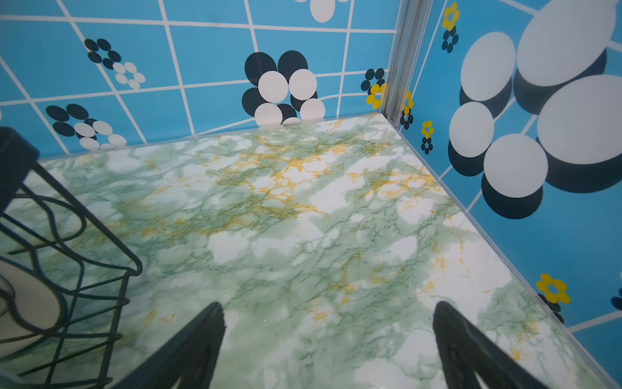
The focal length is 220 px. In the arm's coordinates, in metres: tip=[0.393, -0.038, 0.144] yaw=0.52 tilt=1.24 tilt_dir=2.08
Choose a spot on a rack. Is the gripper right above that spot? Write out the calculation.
Rack: at (100, 242)
Going straight down, the gripper lands at: (318, 366)
Gap right in the picture ≈ -0.255 m
Gap up in the picture ≈ 0.102 m
Picture right, in the arm's axes = (cos(yaw), sin(yaw)) = (cos(0.52), sin(0.52)) = (0.868, 0.497)
Picture up, in the arm's axes = (-sin(yaw), cos(yaw)) = (-0.497, 0.868)
Move = gap right × picture right + gap up × picture up = -0.255 × (0.868, 0.497) + 0.102 × (-0.497, 0.868) = (-0.272, -0.038) m
Target = tip + move = (0.393, -0.038) + (-0.272, -0.038) = (0.121, -0.076) m
Distance to move = √((-0.272)² + (-0.038)²) = 0.275 m
Lined up (within 0.02 m)? 0.275 ≥ 0.02, so no
